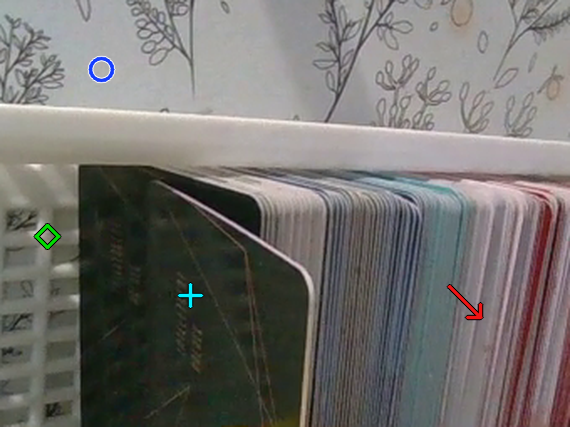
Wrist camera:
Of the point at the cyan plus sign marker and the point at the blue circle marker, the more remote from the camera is the point at the blue circle marker.
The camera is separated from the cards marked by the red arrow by 135 millimeters.
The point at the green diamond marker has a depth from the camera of 137 millimeters.
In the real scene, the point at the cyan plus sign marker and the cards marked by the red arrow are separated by 65 millimeters, point to point.
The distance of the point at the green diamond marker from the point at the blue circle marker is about 37 millimeters.
